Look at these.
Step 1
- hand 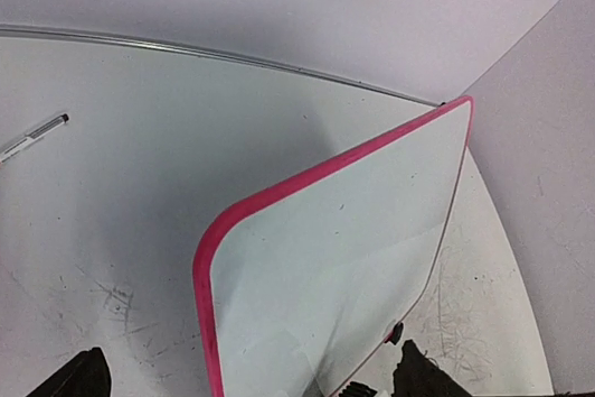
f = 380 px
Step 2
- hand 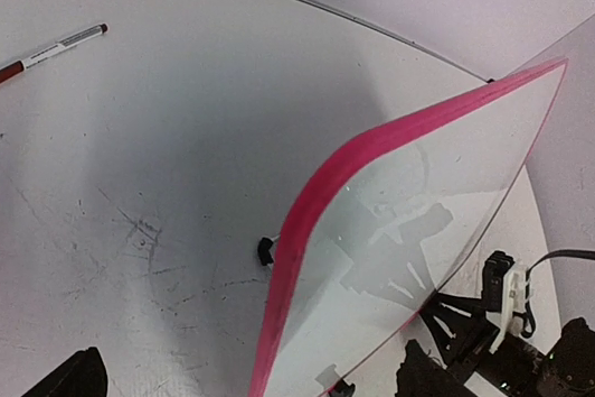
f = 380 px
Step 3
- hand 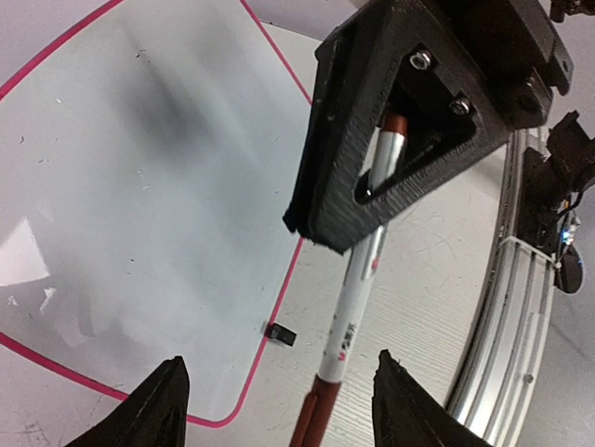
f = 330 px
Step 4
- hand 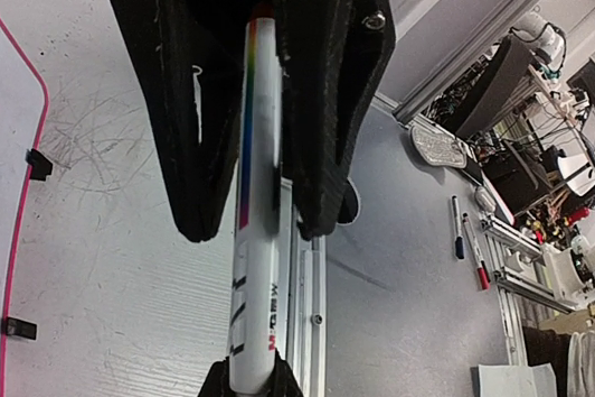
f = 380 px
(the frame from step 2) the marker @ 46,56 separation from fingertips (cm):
35.6
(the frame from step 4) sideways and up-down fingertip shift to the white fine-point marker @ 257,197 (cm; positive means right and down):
(0.1, -4.6)
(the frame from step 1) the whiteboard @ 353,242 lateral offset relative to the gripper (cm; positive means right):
6.4
